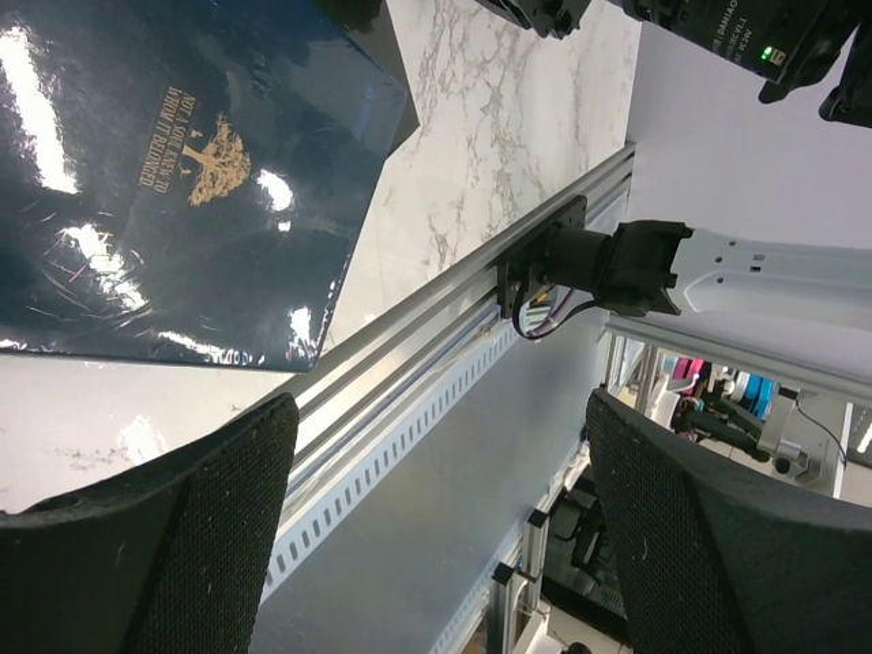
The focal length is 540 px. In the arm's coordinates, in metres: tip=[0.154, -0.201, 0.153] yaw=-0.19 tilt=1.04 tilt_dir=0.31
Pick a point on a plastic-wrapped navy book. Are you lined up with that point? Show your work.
Plastic-wrapped navy book: pixel (195, 146)
Going straight down, the gripper lands at: (201, 307)
Gap right in the image ≈ 0.008 m
Gap up in the image ≈ 0.059 m
Image right, in the arm's axes = (cos(yaw), sin(yaw)) = (cos(-0.19), sin(-0.19)) = (0.982, -0.189)
Image up, in the arm's axes = (-sin(yaw), cos(yaw)) = (0.189, 0.982)
Move = gap right * image right + gap up * image up = 0.008 * (0.982, -0.189) + 0.059 * (0.189, 0.982) = (0.019, 0.056) m
New position = tip + move = (0.154, -0.201) + (0.019, 0.056) = (0.173, -0.145) m
Distance to move = sqrt(0.019^2 + 0.056^2) = 0.059 m
Lined up (within 0.02 m)? 0.059 >= 0.02, so no
